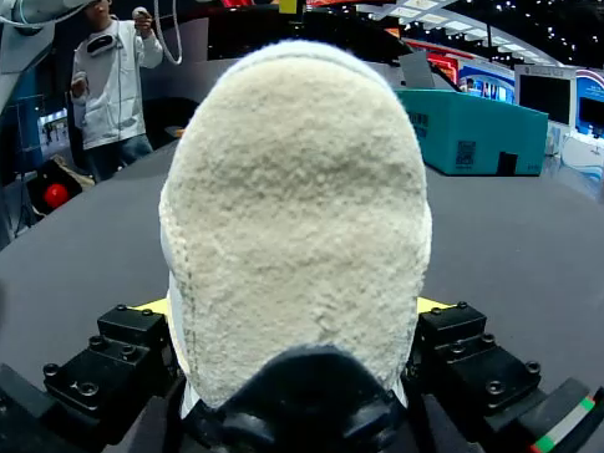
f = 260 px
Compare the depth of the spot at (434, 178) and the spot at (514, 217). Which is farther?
the spot at (434, 178)

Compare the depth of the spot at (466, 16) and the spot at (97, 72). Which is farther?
the spot at (466, 16)

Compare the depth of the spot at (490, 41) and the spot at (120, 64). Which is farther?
the spot at (490, 41)

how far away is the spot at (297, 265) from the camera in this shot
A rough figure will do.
~6 cm

